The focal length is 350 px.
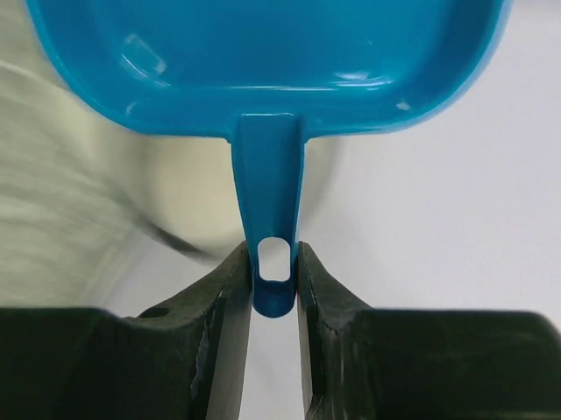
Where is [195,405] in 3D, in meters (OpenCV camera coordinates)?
(-0.018, 0.039, 0.068)

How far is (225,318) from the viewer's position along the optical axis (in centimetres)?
8.3

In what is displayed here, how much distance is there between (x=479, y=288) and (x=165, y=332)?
0.302 m

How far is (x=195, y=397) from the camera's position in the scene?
6.7 cm

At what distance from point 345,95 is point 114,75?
7.1 centimetres

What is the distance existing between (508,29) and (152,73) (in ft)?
1.320

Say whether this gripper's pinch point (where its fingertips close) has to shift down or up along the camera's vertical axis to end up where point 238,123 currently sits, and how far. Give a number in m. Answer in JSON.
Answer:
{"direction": "up", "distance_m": 0.043}

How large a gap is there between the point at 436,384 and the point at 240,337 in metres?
0.087

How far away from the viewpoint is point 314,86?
0.111m

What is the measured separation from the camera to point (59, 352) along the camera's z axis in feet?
0.104

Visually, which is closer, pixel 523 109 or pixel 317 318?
pixel 317 318

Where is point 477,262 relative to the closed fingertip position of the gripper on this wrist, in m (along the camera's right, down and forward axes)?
(0.168, 0.028, 0.143)

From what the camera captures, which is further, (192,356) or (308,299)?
(308,299)

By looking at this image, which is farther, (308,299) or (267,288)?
(267,288)

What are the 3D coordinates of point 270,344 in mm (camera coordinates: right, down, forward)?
(-17, 140, 354)

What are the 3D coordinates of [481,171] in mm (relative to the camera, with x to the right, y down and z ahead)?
(181, -34, 319)

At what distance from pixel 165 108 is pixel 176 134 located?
0.013m

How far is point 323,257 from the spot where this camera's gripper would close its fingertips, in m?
0.220

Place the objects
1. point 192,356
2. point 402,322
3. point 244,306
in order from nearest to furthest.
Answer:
point 402,322, point 192,356, point 244,306

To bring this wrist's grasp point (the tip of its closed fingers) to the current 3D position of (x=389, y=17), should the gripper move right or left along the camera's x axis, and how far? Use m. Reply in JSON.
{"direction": "right", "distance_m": 0.035}

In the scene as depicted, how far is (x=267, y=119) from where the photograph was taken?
0.099 metres

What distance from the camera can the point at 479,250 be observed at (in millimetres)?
295

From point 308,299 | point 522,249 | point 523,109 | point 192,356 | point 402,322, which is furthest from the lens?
point 523,109

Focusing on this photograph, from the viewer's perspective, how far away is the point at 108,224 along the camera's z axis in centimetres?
35.4

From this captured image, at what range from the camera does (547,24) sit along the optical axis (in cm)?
34.2

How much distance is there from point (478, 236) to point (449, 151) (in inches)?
3.59

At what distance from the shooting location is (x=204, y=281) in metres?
0.099
